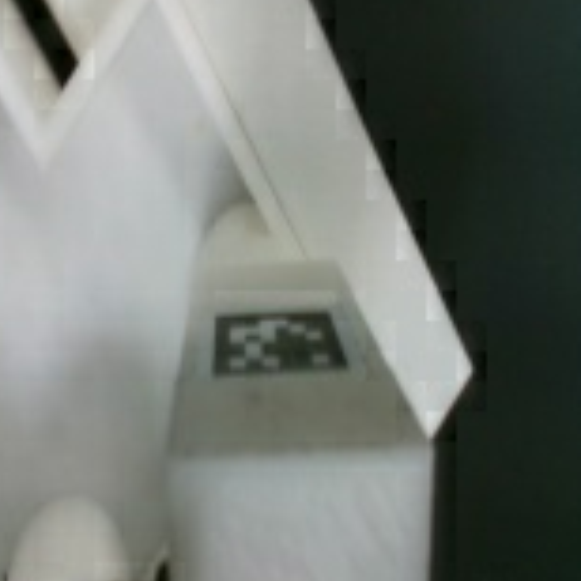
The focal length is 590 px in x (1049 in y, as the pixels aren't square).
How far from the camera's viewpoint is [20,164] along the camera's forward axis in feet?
0.50

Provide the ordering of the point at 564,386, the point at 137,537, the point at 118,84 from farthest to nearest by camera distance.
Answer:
the point at 564,386, the point at 137,537, the point at 118,84

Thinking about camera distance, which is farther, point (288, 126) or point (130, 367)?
point (130, 367)

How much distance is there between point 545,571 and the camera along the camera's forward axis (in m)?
0.20

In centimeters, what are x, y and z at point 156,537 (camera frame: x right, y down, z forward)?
(-4.0, 4.1, 17.5)

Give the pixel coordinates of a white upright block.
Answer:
(303, 541)

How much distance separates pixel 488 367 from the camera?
18.8 cm

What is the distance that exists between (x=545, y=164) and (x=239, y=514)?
0.14m

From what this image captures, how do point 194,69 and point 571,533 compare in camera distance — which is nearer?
point 194,69

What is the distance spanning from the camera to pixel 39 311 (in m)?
0.16

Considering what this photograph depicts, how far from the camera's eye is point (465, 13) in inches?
6.66

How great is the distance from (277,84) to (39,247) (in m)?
0.07

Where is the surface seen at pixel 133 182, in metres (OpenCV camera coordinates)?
(-0.042, -0.016, 0.157)

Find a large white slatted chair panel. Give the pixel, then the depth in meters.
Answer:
(50,239), 0.156 meters

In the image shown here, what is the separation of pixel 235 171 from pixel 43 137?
0.05m

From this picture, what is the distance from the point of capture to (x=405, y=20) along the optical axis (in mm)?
166

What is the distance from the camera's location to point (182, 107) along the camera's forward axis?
0.16 meters

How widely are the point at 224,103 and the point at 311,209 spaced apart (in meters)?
0.02

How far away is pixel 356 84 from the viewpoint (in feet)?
0.54
